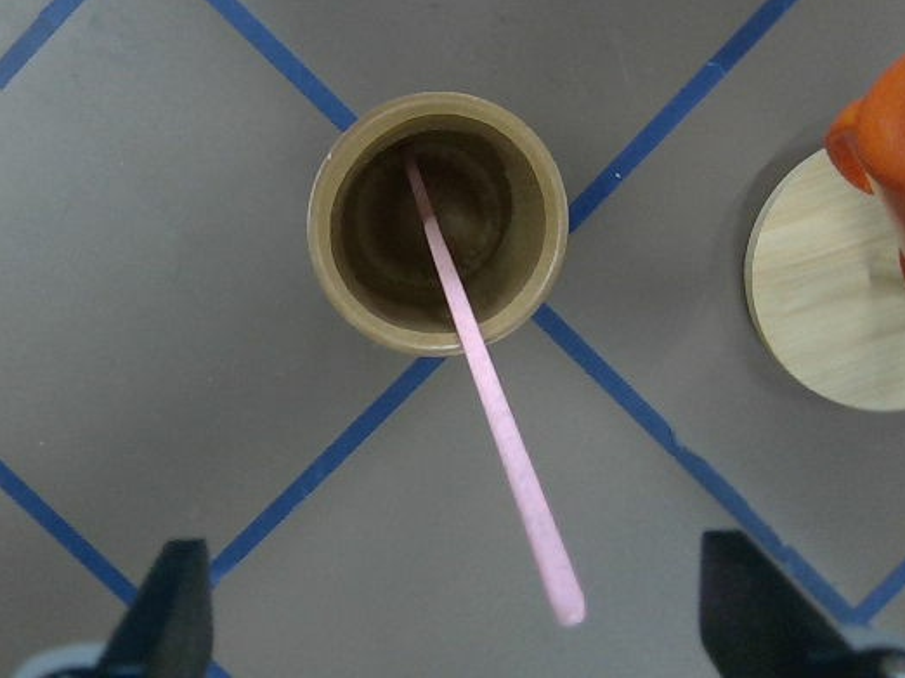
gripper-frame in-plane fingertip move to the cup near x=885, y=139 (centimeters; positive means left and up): -13.2, 8.7
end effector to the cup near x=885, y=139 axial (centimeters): 8.1
